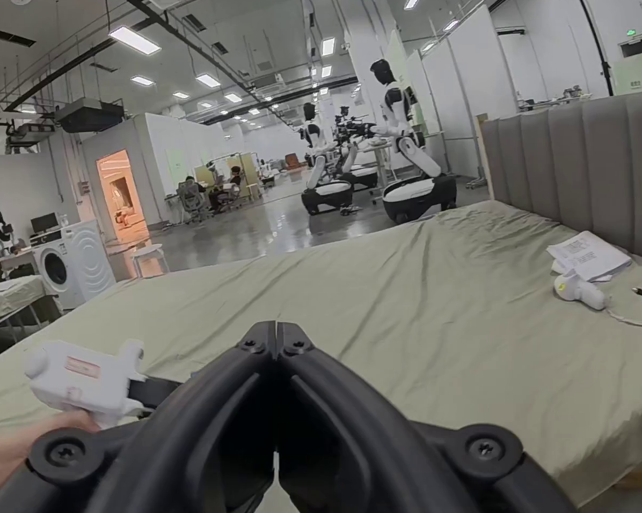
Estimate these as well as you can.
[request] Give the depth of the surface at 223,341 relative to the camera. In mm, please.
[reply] ~715 millimeters
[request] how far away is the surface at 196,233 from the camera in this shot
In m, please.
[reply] ~5.562 meters
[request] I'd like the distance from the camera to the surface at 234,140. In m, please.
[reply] ~8.115 meters
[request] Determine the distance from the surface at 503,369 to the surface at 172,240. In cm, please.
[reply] ~615.2 centimeters
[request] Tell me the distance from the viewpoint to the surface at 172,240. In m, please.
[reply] ~5.626 meters
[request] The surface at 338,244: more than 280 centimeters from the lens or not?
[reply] no
